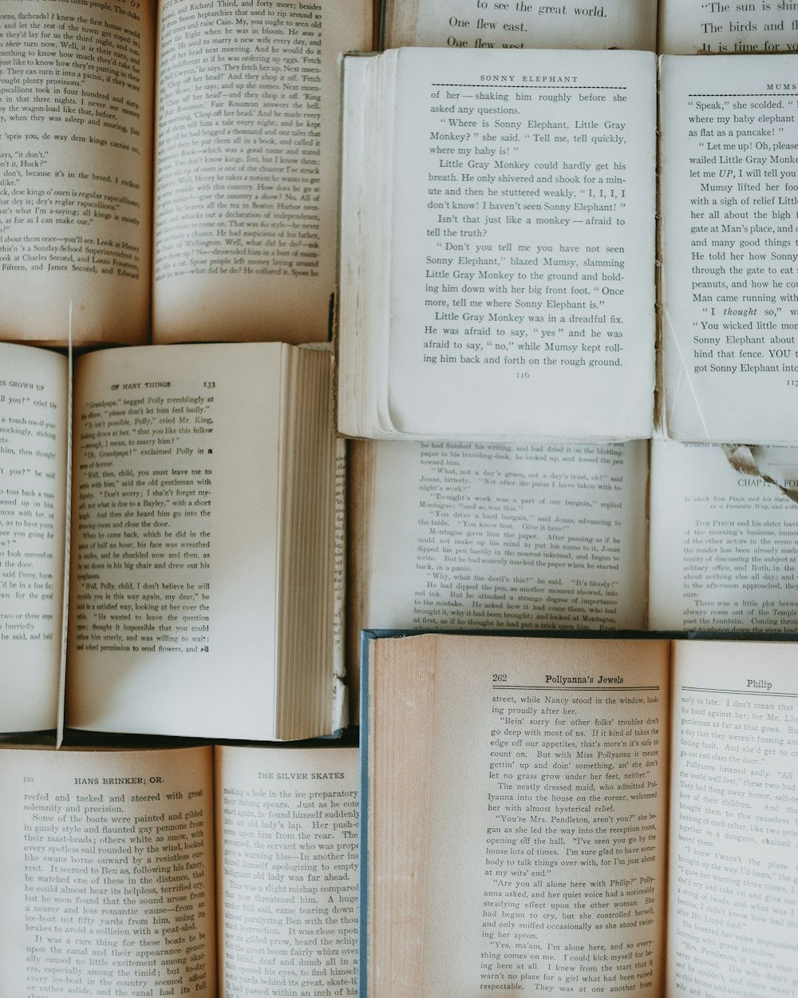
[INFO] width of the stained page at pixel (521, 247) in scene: 5 inches
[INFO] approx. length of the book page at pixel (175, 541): 7 inches
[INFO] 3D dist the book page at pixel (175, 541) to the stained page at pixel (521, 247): 9 inches
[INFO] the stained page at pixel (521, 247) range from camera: 25 inches
